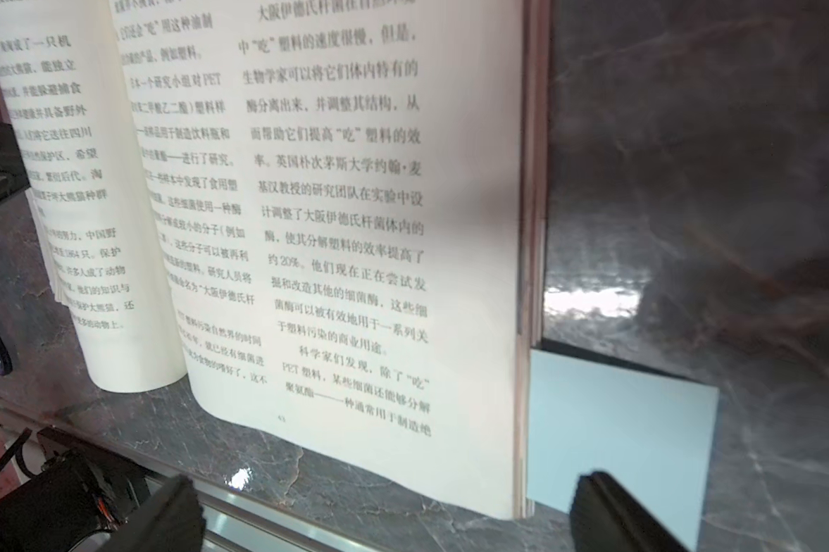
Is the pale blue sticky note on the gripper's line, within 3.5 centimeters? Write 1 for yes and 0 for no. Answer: 0
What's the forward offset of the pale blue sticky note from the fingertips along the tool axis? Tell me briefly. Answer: Still 3.4 centimeters.
